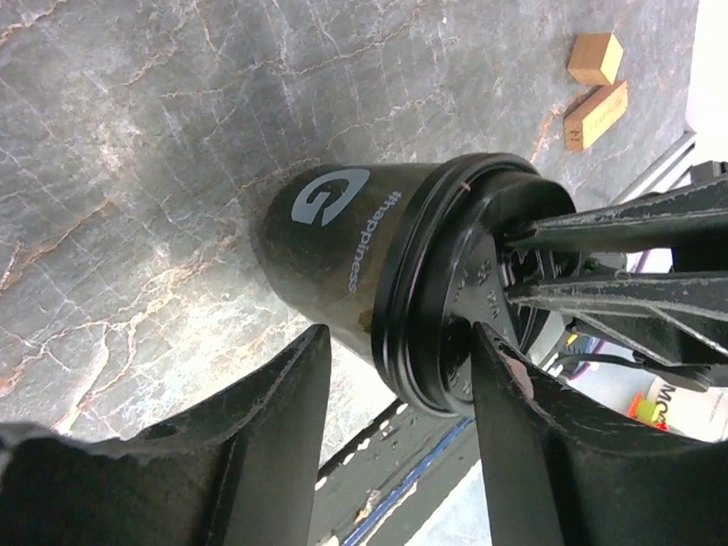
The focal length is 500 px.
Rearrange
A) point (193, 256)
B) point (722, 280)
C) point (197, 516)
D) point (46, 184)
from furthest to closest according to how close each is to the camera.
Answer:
point (193, 256) > point (46, 184) > point (722, 280) > point (197, 516)

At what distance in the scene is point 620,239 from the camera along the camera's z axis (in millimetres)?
146

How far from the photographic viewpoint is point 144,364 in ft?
0.623

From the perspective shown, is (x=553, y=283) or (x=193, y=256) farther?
(x=193, y=256)

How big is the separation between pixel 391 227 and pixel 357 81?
0.362ft

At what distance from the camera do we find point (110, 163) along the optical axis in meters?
0.164

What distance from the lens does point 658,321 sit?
0.524ft

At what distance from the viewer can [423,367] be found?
0.131 m

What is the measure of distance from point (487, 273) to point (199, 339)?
121 millimetres

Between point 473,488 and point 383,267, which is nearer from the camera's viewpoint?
point 383,267

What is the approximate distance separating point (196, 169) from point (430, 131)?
4.98 inches

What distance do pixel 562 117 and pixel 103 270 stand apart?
0.307 m

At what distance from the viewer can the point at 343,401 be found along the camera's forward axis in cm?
26.8

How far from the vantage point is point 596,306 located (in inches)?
5.36

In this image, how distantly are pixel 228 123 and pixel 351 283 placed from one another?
86 millimetres

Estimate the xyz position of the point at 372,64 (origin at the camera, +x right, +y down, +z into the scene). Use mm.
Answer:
(4, -93, 221)

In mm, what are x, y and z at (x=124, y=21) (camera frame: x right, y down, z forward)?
(-73, -77, 156)

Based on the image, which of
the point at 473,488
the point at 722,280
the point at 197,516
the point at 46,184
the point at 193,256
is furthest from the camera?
the point at 473,488

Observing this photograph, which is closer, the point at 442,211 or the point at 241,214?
the point at 442,211

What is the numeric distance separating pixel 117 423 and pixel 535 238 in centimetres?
16.3

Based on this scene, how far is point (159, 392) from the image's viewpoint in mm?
196

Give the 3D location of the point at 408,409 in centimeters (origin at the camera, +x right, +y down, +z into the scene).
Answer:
(2.9, 8.6, 31.1)

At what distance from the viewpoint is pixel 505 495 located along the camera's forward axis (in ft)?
0.305
